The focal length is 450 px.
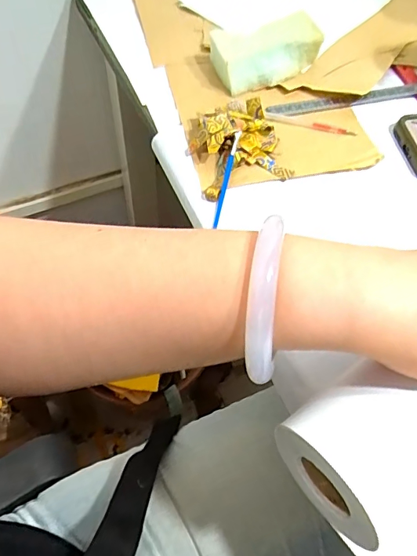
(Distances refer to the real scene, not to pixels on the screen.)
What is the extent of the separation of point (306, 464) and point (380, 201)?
9.79 inches

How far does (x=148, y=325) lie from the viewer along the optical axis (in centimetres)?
21.2

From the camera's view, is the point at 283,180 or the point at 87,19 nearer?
the point at 283,180

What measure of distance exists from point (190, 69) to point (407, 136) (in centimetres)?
22.1

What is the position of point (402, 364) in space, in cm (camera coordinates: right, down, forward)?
(8.8, 3.9, 20.7)

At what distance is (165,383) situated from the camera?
29.12 inches

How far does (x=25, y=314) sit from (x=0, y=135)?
57.0 cm

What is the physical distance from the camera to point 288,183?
0.39m

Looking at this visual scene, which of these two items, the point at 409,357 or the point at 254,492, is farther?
the point at 254,492

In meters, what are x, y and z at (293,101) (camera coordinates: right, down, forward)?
(0.083, -0.172, 0.444)

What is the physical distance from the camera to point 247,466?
38.8cm

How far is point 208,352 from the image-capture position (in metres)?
0.22

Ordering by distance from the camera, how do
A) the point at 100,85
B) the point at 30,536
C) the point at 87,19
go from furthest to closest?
the point at 100,85, the point at 87,19, the point at 30,536

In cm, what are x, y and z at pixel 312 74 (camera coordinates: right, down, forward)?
(10.6, -20.9, 46.6)

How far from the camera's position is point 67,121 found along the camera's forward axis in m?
0.69

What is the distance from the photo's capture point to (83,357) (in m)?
0.23

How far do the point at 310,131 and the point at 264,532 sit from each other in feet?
1.17

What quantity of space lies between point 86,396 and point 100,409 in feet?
0.15

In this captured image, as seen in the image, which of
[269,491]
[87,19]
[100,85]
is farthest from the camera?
[100,85]

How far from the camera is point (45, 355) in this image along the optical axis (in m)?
0.22

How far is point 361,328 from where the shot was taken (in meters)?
0.20

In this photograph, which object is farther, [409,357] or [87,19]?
[87,19]

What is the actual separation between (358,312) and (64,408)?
3.054ft
